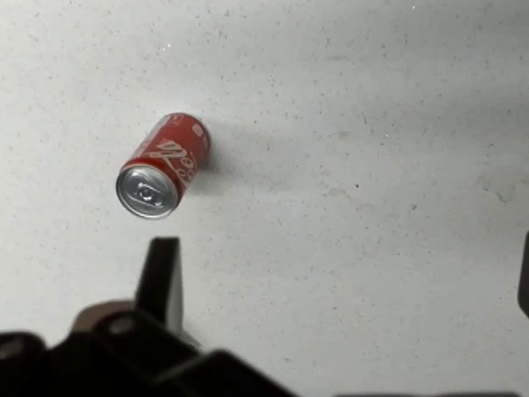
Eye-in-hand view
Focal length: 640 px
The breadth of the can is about 5.3 centimetres.
